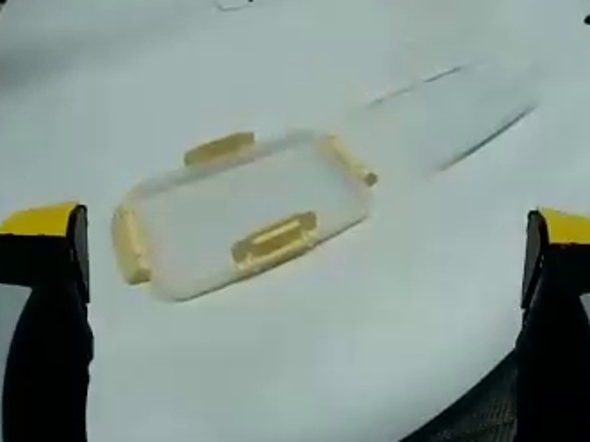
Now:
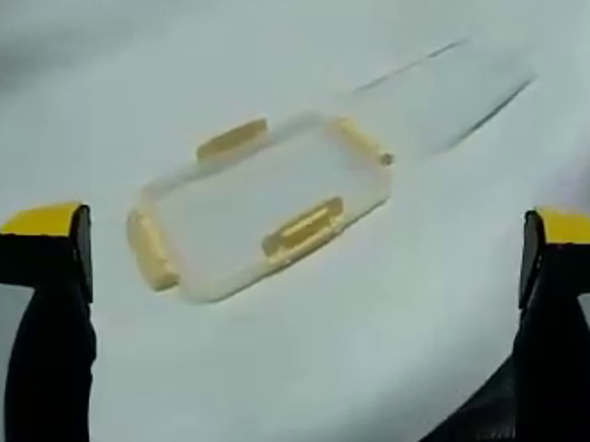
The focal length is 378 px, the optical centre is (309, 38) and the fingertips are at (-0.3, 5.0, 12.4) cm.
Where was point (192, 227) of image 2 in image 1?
[176, 228]
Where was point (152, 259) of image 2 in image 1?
[129, 254]
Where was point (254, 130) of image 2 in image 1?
[239, 142]
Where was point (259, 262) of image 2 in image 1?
[231, 267]
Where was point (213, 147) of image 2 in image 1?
[201, 153]
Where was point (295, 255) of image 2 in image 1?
[265, 264]
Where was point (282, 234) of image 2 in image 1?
[252, 241]
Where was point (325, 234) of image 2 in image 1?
[297, 246]
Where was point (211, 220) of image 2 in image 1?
[191, 223]
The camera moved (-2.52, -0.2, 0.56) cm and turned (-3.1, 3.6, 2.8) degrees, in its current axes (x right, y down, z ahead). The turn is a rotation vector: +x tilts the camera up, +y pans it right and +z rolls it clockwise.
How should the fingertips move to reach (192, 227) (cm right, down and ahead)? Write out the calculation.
Same point in image 1: (176, 228)
Lens distortion: too large to triangulate
Depth ≈ 23.2 cm
Right of the camera ≈ -8.2 cm
Down from the camera ≈ 13.2 cm
Offset = (right, down, depth) - fingertips = (-8.2, 13.2, 23.2) - (-0.3, 5.0, 12.4) = (-7.9, 8.2, 10.8) cm
Would closing now pinch that exact spot? no
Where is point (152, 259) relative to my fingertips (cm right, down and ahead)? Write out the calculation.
Same point in image 1: (129, 254)
Lens distortion: too large to triangulate
Depth ≈ 19.6 cm
Right of the camera ≈ -10.1 cm
Down from the camera ≈ 14.1 cm
Offset = (right, down, depth) - fingertips = (-10.1, 14.1, 19.6) - (-0.3, 5.0, 12.4) = (-9.8, 9.1, 7.2) cm
Would closing now pinch that exact spot? no
